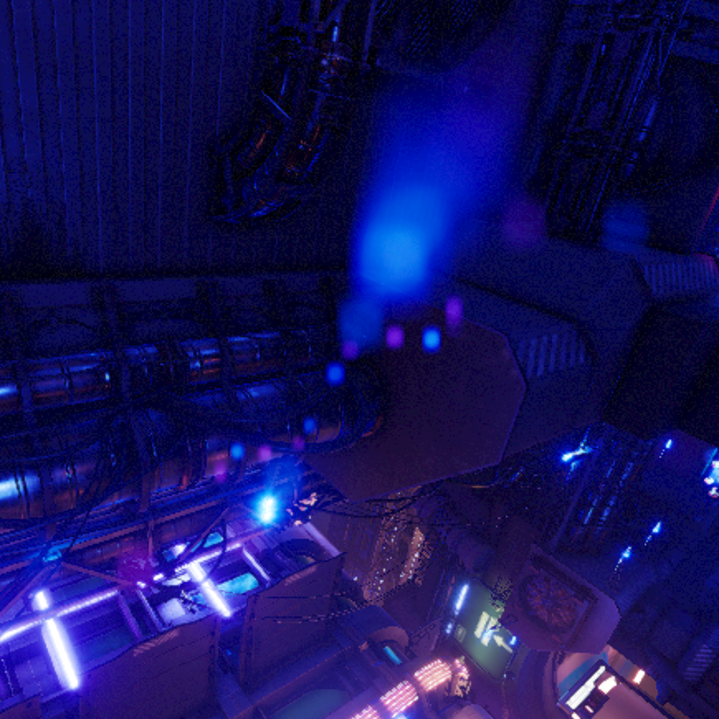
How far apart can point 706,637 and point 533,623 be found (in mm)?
9309

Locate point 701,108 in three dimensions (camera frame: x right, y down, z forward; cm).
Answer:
(871, -636, 1495)

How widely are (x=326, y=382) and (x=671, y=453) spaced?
46.5 meters

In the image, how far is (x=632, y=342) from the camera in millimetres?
12770

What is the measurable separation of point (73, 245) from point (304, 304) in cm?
498

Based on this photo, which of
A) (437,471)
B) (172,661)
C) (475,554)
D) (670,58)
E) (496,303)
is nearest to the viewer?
(437,471)

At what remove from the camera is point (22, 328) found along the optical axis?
8322 mm

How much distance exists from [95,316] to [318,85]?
526 centimetres

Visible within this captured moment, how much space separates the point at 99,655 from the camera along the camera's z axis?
17691mm

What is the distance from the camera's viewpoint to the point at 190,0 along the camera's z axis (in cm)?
868

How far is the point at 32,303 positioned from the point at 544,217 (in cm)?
1313

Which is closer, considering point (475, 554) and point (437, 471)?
point (437, 471)

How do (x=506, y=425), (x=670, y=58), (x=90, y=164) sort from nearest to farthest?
(x=90, y=164), (x=506, y=425), (x=670, y=58)

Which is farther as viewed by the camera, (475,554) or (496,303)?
(475,554)

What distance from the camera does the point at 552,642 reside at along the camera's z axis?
34.0 metres

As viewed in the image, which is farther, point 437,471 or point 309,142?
point 437,471

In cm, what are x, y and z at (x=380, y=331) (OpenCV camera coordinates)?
(45, -60, 1255)

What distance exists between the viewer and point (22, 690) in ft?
50.5

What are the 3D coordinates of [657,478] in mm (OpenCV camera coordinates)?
(25023, 10350, 46212)

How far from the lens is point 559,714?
44.9 m

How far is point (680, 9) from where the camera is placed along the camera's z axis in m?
12.6

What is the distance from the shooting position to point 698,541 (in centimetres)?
4048

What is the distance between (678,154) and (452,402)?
32.8 feet
